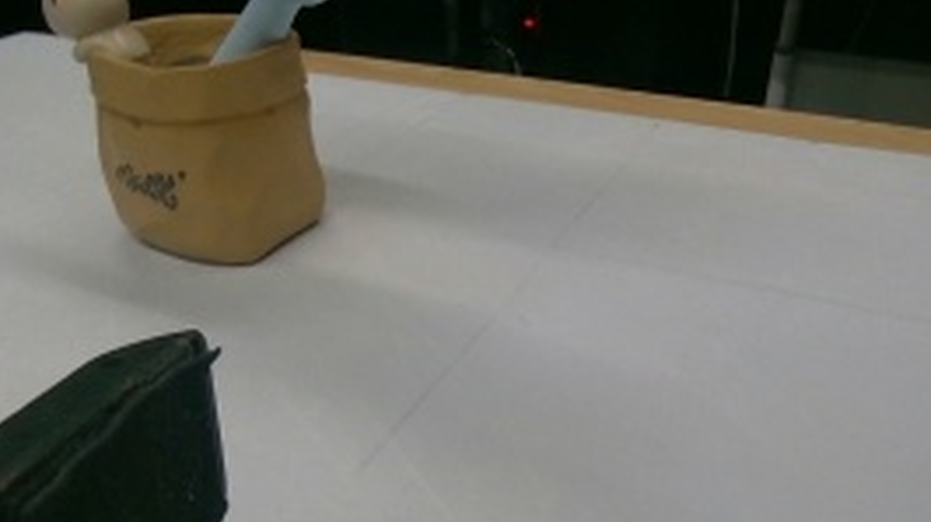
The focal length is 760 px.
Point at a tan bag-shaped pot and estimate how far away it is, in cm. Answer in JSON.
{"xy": [211, 169], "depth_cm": 27.0}
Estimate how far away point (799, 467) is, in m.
0.203
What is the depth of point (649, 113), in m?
0.473
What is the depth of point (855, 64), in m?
1.545
